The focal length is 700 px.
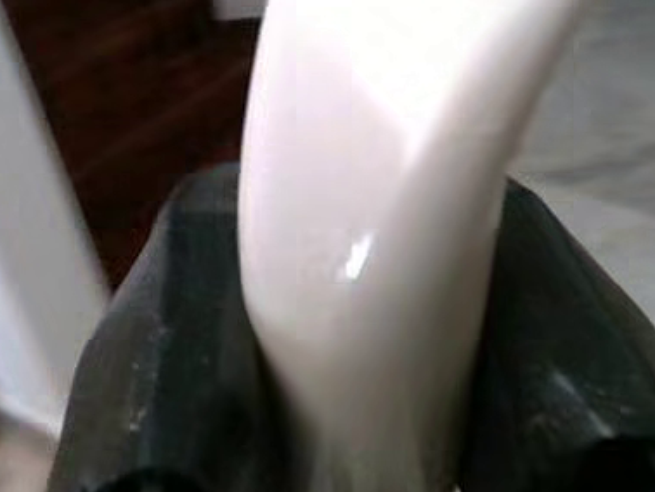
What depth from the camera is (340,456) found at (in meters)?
0.068

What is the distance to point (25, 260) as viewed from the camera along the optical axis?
0.906 meters

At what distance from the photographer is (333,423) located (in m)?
0.066

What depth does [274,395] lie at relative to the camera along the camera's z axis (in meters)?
0.067

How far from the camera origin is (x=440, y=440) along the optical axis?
69 millimetres
